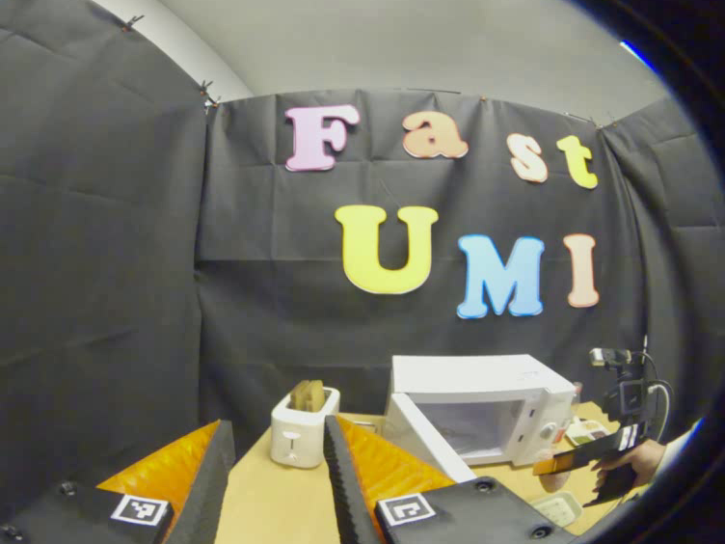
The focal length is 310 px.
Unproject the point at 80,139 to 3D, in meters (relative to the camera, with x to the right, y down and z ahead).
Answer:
(-0.659, -0.406, 0.455)

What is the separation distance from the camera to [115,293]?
0.603 metres

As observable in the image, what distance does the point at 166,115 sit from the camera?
797 millimetres

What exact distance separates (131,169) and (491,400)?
116.3 cm

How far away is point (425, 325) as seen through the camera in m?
1.075

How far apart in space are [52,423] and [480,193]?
1.573 metres

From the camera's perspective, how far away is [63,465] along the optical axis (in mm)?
304

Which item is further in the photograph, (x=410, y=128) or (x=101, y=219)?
(x=410, y=128)

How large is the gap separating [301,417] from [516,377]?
54.2 cm

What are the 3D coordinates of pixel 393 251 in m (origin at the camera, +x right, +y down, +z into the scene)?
(0.113, -0.082, 1.087)

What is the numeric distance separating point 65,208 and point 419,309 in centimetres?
111.9

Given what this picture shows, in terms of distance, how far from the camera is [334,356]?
1.029 m

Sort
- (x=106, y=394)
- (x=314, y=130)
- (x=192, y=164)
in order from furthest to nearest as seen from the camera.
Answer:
1. (x=314, y=130)
2. (x=192, y=164)
3. (x=106, y=394)

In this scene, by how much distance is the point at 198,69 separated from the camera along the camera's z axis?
5.300 ft

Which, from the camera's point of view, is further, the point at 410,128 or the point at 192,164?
the point at 410,128

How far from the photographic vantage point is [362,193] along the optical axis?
109.8cm

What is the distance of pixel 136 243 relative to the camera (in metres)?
0.690
